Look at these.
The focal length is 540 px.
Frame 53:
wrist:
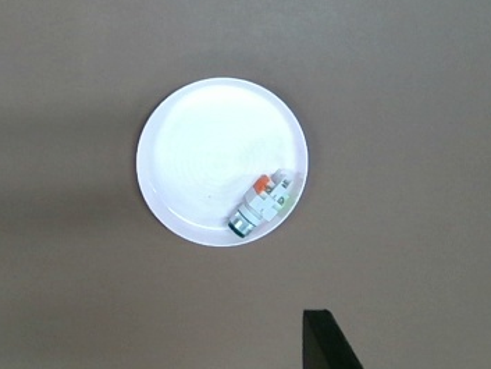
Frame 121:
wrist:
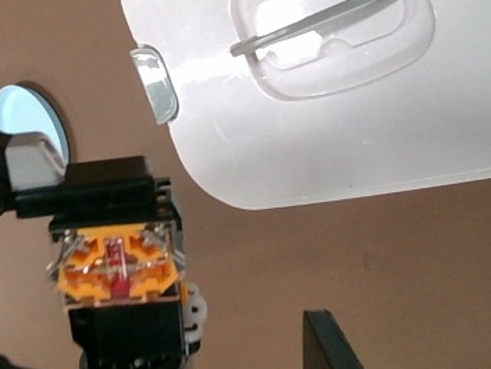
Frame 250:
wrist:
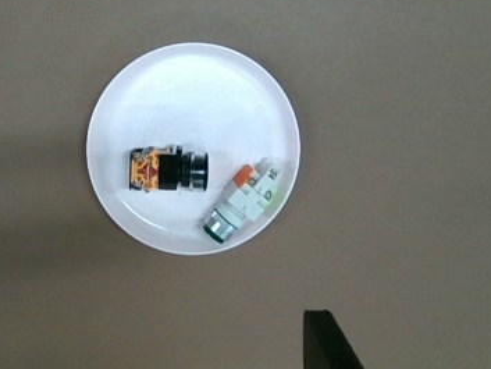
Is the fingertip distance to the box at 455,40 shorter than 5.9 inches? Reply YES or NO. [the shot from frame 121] NO
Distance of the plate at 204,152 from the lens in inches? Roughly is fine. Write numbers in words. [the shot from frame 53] twenty-three inches
